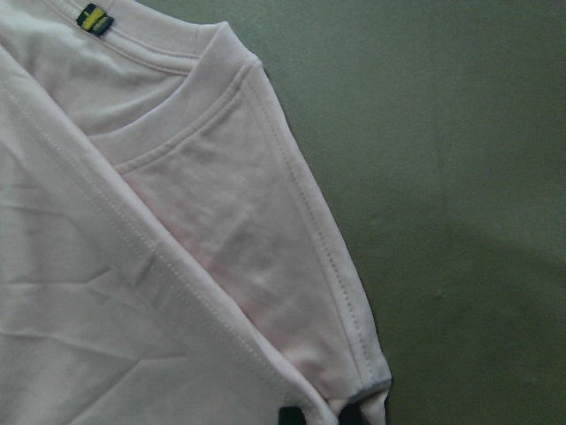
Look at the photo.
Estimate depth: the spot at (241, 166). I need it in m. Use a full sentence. Measured from the camera, the spot at (241, 166) is 0.166 m away.
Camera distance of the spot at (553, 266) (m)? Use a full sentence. From the lens, the spot at (553, 266) is about 0.140 m away.
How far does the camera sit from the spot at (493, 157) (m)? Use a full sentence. From where the picture was taken, the spot at (493, 157) is about 0.147 m away.
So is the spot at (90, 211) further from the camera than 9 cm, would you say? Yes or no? Yes.
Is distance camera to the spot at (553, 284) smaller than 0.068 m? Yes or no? No.
